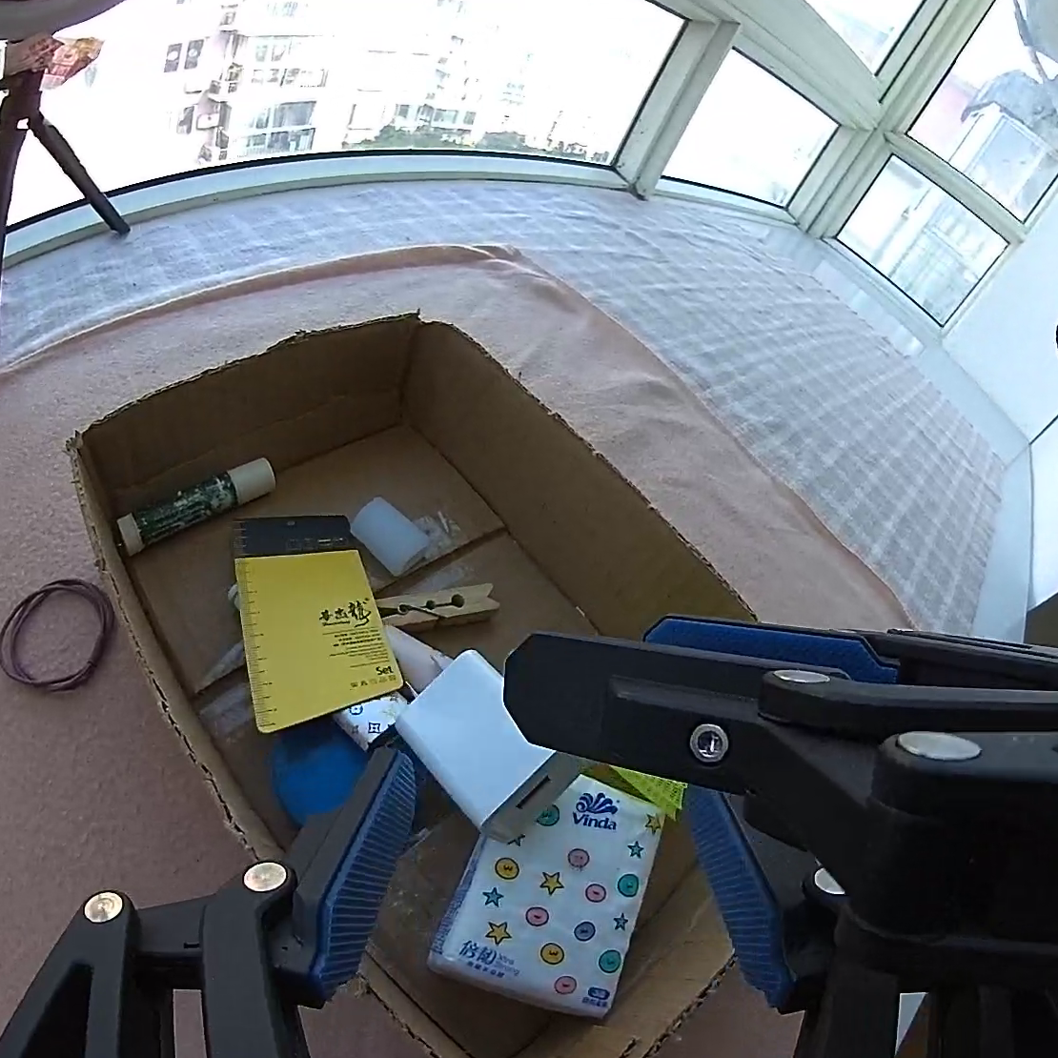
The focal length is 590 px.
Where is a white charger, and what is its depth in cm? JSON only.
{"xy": [478, 744], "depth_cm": 15.9}
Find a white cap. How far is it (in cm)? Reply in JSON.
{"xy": [392, 535], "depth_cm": 22.4}
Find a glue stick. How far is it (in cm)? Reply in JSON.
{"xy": [196, 506], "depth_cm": 19.9}
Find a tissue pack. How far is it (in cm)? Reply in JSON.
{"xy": [549, 902], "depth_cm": 15.4}
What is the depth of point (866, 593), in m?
0.353
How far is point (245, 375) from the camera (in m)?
0.191
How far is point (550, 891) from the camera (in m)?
0.156
